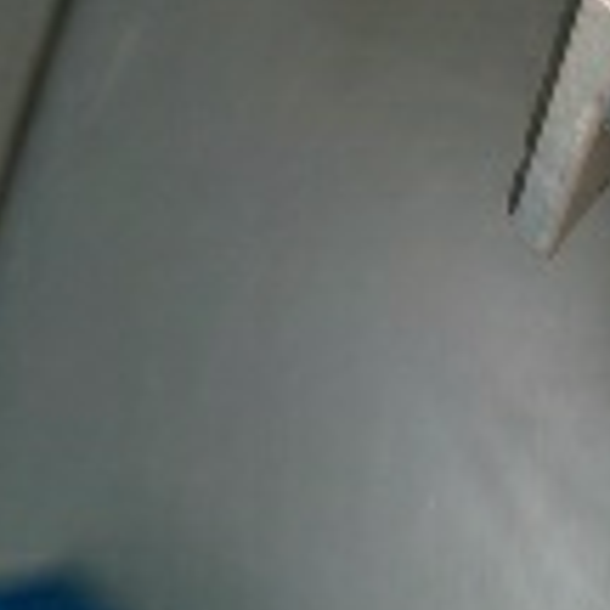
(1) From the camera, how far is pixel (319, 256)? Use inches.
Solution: 10.4in.
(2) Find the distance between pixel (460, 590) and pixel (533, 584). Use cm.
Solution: 1.9cm.
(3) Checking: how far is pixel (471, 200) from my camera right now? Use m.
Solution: 0.249m.
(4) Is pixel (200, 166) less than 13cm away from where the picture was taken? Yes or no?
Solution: No.
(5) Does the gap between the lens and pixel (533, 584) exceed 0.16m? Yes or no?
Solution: Yes.
